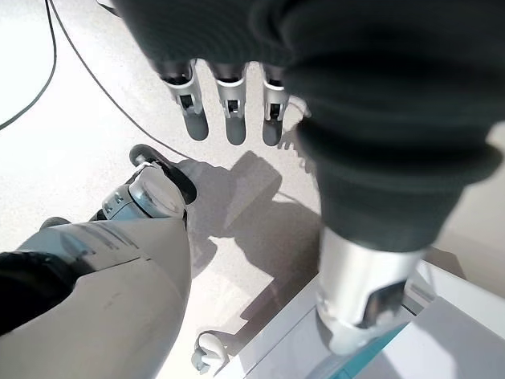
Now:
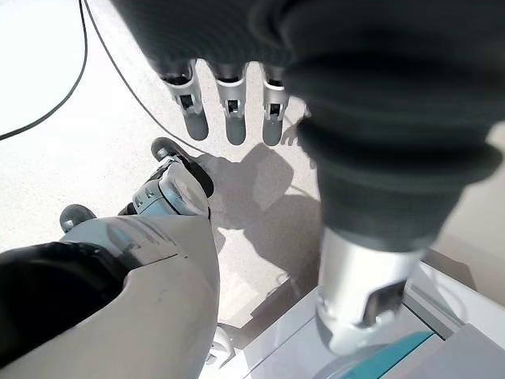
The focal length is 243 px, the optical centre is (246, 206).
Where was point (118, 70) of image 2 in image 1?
[92, 79]
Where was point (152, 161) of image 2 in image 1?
[131, 169]
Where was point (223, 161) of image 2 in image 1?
[206, 166]
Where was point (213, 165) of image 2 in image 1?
[195, 170]
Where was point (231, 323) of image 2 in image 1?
[225, 330]
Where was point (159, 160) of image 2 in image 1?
[136, 166]
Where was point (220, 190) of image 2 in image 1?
[204, 195]
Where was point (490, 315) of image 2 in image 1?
[476, 303]
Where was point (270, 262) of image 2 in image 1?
[260, 264]
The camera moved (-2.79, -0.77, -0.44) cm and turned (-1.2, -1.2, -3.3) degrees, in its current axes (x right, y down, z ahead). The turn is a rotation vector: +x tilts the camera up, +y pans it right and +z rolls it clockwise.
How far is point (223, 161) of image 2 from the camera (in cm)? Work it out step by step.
In image 1: (206, 166)
Lens distortion: small
With the camera's turn undone = (206, 166) rotated by (1.2, 1.2, 3.3) degrees = (214, 159)
Shift in x = 214 - 223 = -9 px, too small to triangulate
Estimated depth ≈ 70.9 cm
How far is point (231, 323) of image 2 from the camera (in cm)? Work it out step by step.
In image 1: (225, 330)
Lens distortion: small
With the camera's turn undone = (225, 330) rotated by (1.2, 1.2, 3.3) degrees = (223, 322)
Shift in x = 223 - 231 = -8 px, too small to triangulate
Estimated depth ≈ 85.0 cm
